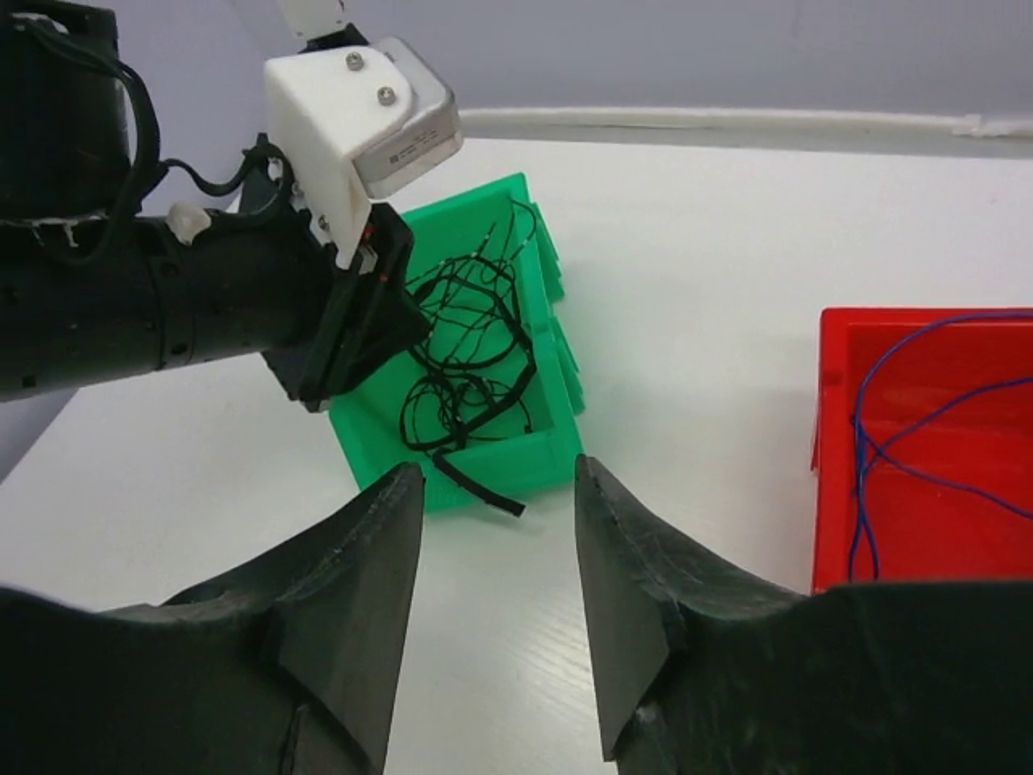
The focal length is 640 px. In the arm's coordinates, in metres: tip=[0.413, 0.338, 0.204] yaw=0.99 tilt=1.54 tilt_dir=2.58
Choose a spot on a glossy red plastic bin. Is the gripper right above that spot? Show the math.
Glossy red plastic bin: at (938, 532)
Where the gripper would land: (640, 666)
Gap right in the picture ≈ 0.133 m
Gap up in the picture ≈ 0.040 m
Picture right, in the arm's axes = (cos(yaw), sin(yaw)) = (cos(0.99), sin(0.99)) = (0.549, 0.836)
Picture up, in the arm's axes = (-sin(yaw), cos(yaw)) = (-0.836, 0.549)
Move = gap right * picture right + gap up * picture up = 0.133 * (0.549, 0.836) + 0.040 * (-0.836, 0.549) = (0.040, 0.133) m
Target = tip + move = (0.413, 0.338) + (0.040, 0.133) = (0.453, 0.471) m
Distance to move = sqrt(0.040^2 + 0.133^2) = 0.139 m
Lined up (within 0.02 m)? 0.139 >= 0.02, so no
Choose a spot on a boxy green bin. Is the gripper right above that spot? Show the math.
Boxy green bin: at (522, 464)
Where the gripper would land: (640, 666)
Gap right in the picture ≈ -0.040 m
Gap up in the picture ≈ 0.086 m
Picture right, in the arm's axes = (cos(yaw), sin(yaw)) = (cos(0.99), sin(0.99)) = (0.549, 0.836)
Picture up, in the arm's axes = (-sin(yaw), cos(yaw)) = (-0.836, 0.549)
Move = gap right * picture right + gap up * picture up = -0.040 * (0.549, 0.836) + 0.086 * (-0.836, 0.549) = (-0.094, 0.014) m
Target = tip + move = (0.413, 0.338) + (-0.094, 0.014) = (0.319, 0.352) m
Distance to move = sqrt((-0.094)^2 + 0.014^2) = 0.095 m
Lined up (within 0.02 m)? 0.095 >= 0.02, so no
